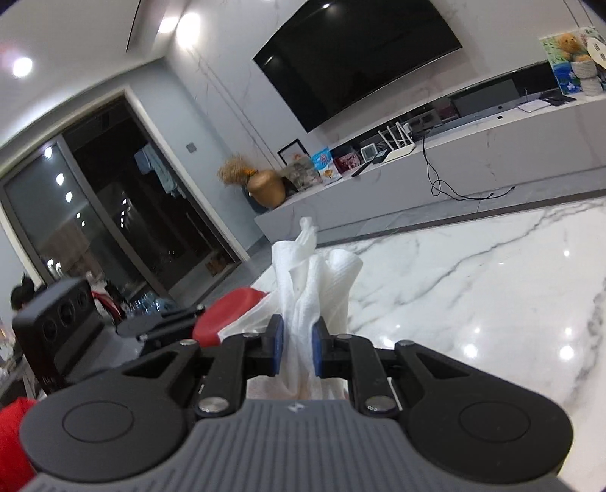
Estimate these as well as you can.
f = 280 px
From where the picture was taken, the tissue @ [314, 280] is about 5 inches away.
The spot at pixel [310, 66] is at a depth of 60 inches.
The tissue @ [314, 280] and the spot at pixel [310, 66] are 72 inches apart.
The range from the camera to the spot at pixel [128, 81] is 87 inches.
